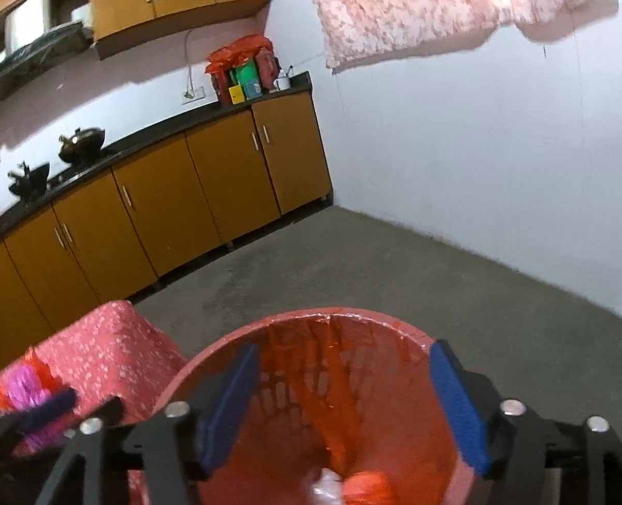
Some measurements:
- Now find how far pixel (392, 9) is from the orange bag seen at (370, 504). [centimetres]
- 137.2 cm
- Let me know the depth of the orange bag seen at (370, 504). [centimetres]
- 27.4 cm
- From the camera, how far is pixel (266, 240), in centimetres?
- 180.6 cm
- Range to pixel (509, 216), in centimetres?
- 94.0 cm
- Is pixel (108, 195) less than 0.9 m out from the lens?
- No
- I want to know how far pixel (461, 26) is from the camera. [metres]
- 0.706 m
